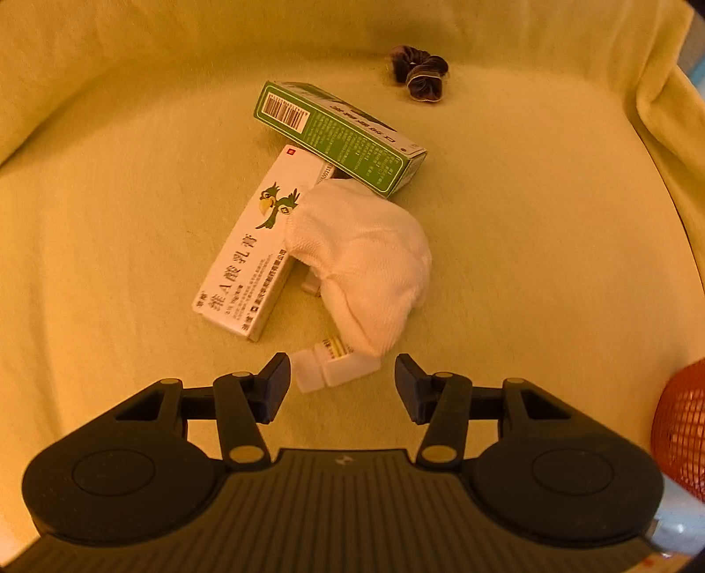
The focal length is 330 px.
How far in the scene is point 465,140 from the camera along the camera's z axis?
0.853 feet

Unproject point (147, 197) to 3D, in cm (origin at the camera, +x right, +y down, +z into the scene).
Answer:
(-15.1, -6.4, 21.7)

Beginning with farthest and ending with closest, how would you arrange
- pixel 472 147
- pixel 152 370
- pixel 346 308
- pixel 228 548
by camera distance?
pixel 472 147 > pixel 152 370 > pixel 346 308 > pixel 228 548

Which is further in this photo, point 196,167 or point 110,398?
point 196,167

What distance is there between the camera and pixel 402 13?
0.728ft

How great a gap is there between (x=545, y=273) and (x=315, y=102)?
21.7cm

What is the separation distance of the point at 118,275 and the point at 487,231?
28.0cm

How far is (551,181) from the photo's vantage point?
264 millimetres

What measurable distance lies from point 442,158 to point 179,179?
0.210 metres

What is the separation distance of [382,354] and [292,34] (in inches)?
10.80

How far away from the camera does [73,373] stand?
176 millimetres

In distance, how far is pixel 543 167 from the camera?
268 mm

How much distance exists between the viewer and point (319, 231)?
161 mm

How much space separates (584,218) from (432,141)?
0.573 feet

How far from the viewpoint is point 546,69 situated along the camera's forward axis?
1.034 feet

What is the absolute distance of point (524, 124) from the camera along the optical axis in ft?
0.923

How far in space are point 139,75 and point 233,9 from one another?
0.122 m

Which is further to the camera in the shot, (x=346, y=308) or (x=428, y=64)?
(x=428, y=64)

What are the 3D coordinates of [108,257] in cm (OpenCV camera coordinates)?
(-17.7, -1.8, 20.3)

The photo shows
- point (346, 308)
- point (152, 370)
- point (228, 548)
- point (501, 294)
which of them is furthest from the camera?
point (501, 294)

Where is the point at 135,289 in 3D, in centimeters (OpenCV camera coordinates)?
(-14.5, 0.7, 19.8)

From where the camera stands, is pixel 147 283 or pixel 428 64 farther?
pixel 428 64

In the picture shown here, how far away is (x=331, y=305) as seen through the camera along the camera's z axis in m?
0.161
